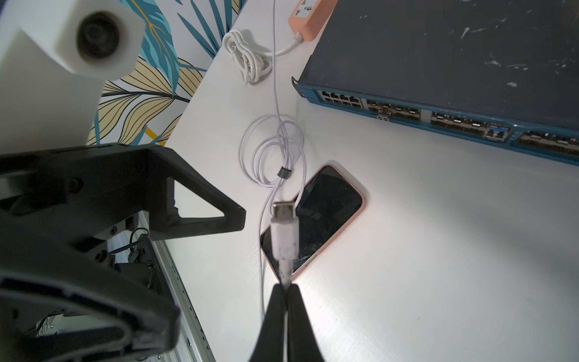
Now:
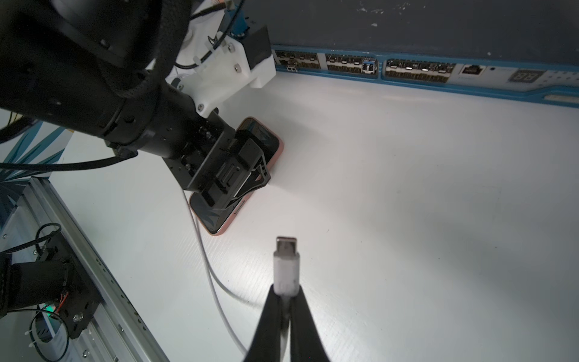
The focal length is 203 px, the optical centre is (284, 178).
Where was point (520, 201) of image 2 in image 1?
out of view
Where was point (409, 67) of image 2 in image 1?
[561, 141]
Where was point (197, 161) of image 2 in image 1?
moved
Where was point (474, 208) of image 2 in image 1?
out of view
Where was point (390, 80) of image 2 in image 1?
[523, 148]
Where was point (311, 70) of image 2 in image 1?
[406, 121]
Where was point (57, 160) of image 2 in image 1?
hidden
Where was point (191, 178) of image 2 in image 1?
moved
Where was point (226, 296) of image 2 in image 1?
hidden
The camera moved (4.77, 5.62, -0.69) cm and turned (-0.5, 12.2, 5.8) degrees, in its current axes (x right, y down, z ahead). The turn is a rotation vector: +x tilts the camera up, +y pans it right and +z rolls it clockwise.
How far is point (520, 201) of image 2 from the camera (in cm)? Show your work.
Same point in image 1: out of view, so can't triangulate
Estimated depth: about 17.3 cm
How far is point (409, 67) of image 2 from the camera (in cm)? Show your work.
Same point in image 1: (561, 141)
Lens distortion: small, but non-square pixels can throw off triangulation
Estimated depth: about 20.5 cm
